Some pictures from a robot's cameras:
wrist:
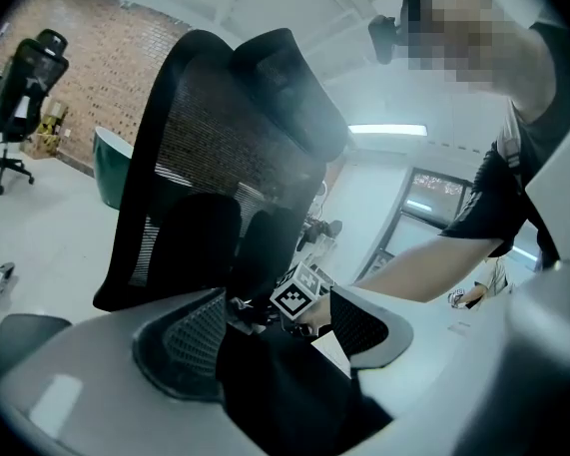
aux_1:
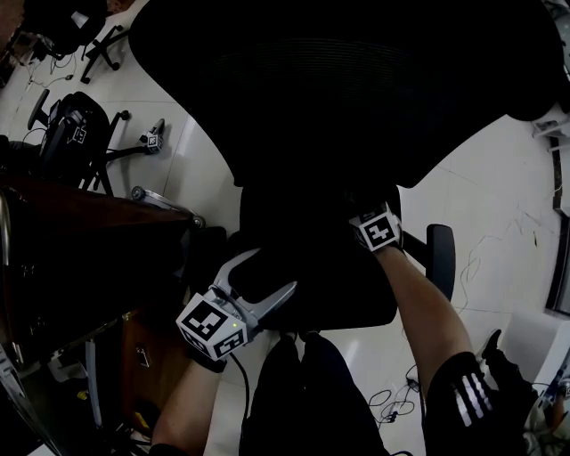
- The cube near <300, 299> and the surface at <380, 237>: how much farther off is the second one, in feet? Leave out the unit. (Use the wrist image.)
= 6.7
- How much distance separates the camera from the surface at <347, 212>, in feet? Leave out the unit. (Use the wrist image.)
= 9.0
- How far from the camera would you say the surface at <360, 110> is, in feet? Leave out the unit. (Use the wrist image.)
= 6.3
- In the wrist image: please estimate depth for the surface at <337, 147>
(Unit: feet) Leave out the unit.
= 1.2
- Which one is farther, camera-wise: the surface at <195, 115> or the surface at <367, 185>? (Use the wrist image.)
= surface at <367, 185>
